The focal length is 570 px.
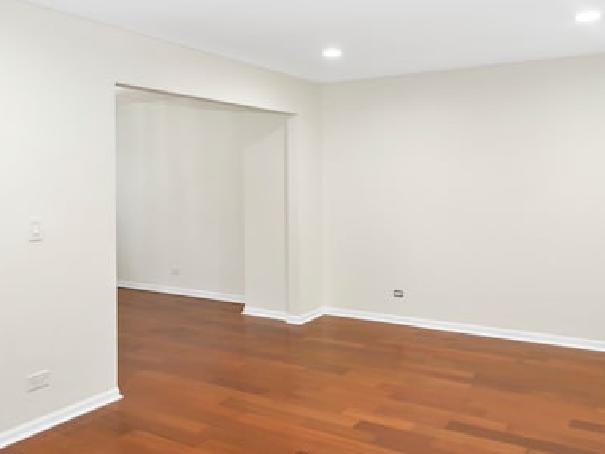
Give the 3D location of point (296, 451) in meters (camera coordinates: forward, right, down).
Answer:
(3.14, -0.03, 1.20)

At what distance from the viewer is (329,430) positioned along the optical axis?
338 cm

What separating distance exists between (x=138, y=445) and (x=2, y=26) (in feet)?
7.96

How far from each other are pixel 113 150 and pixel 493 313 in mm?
3563

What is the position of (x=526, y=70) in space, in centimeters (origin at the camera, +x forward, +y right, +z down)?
(484, 197, -138)

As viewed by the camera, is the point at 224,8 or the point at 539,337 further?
the point at 539,337

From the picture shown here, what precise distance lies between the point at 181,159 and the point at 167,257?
1298mm

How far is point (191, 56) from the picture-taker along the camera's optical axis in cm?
425

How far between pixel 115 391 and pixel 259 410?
1.00 metres

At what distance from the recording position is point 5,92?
10.3 feet

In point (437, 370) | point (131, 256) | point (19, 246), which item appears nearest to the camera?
point (19, 246)

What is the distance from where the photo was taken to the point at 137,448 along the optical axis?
3.22 metres

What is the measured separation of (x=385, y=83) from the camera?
18.3ft

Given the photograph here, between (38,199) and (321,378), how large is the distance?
2.28 meters

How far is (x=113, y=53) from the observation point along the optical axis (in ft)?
12.0

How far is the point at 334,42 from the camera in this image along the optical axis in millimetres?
4114

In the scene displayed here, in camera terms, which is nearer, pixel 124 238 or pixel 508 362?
pixel 508 362

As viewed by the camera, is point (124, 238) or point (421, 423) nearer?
point (421, 423)

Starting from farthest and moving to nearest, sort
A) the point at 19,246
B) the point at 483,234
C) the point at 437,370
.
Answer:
the point at 483,234 → the point at 437,370 → the point at 19,246

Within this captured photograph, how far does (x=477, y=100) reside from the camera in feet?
16.7

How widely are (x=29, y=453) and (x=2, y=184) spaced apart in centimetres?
145

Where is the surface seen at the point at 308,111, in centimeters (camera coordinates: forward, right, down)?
(580, 7, -120)

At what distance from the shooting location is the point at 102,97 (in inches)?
143
